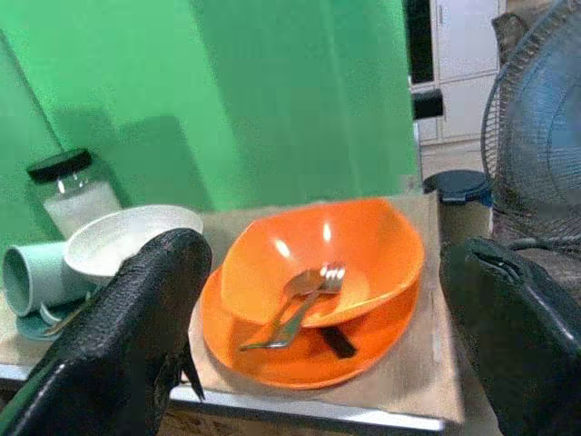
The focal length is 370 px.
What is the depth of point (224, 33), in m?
0.450
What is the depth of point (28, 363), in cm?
37.0
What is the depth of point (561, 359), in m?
0.060
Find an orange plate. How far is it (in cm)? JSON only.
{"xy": [310, 244], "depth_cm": 38.9}
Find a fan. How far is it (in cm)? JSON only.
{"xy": [531, 124], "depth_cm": 56.7}
